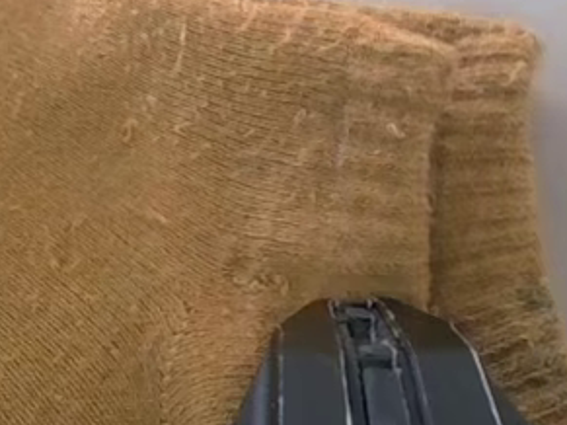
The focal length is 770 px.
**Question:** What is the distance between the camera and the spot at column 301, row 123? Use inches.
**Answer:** Roughly 3.9 inches.

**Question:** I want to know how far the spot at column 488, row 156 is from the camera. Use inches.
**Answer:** Roughly 3.8 inches from the viewpoint.

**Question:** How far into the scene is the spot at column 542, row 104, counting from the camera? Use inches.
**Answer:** I'd estimate 4.6 inches.

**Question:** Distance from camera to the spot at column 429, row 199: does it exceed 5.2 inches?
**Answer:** No

